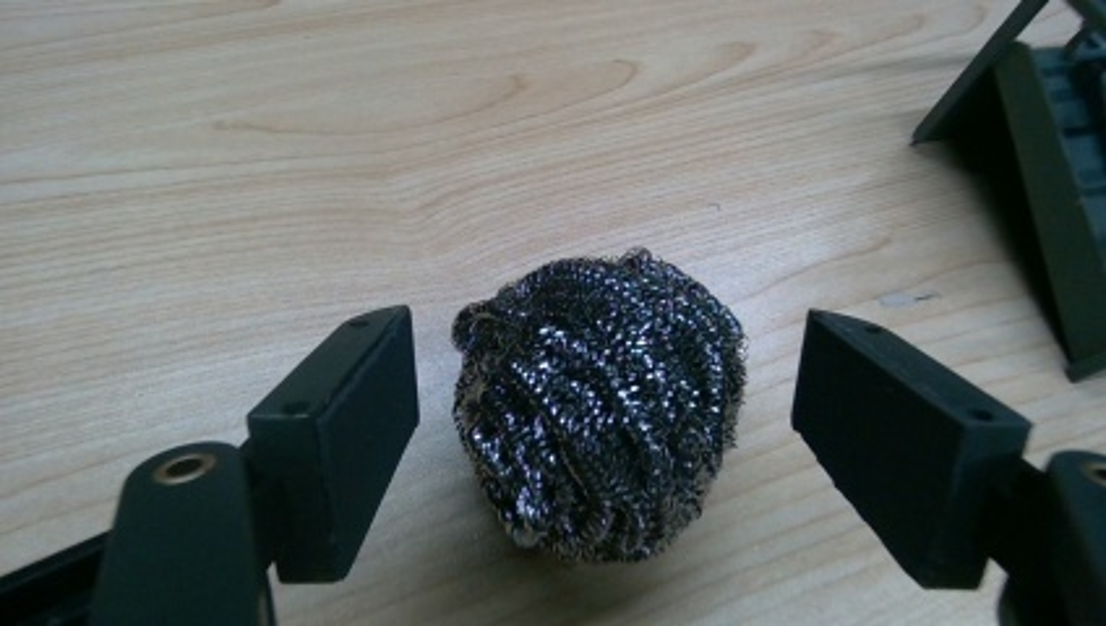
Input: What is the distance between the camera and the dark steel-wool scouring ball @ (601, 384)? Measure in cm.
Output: 8.9
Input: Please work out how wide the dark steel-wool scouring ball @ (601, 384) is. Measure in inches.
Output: 2.0
